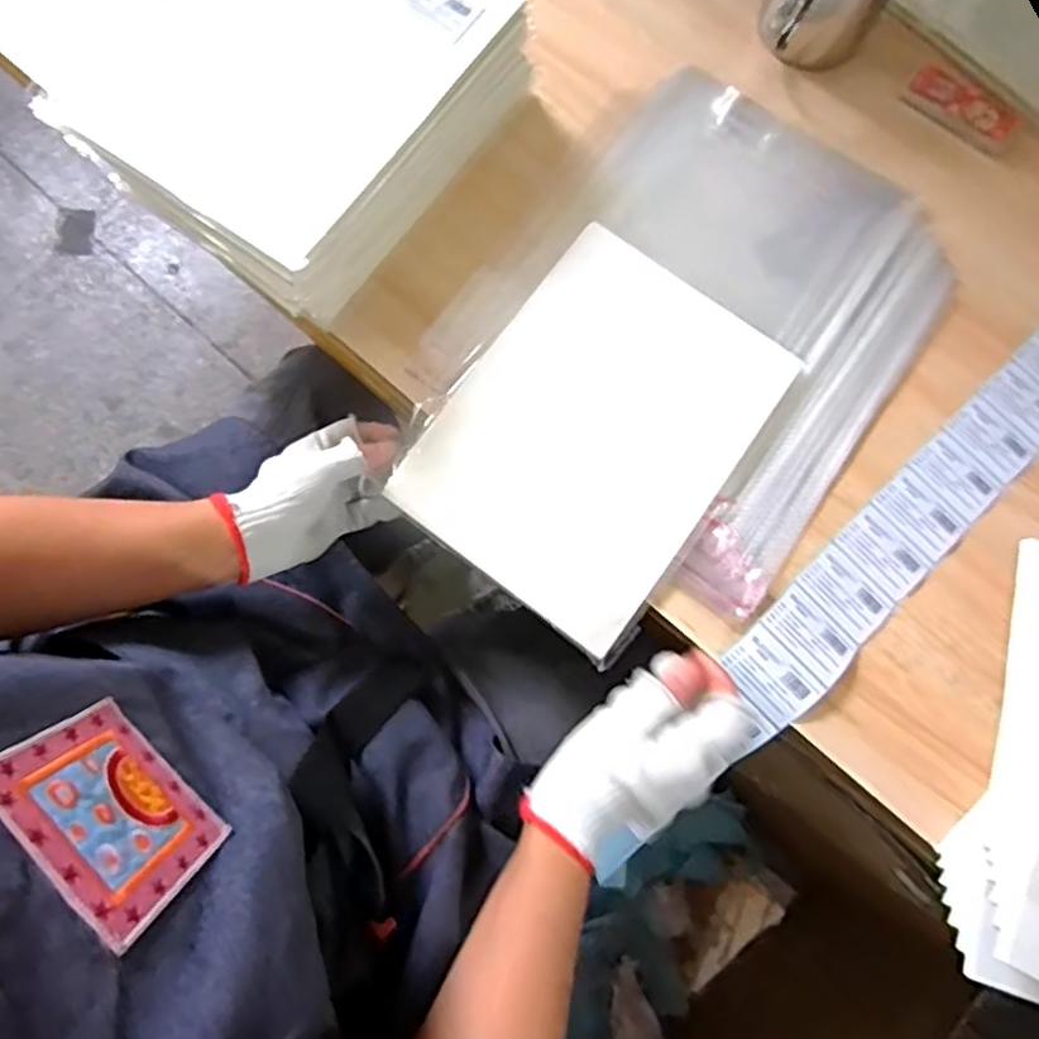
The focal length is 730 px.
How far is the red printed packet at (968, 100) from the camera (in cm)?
60.0
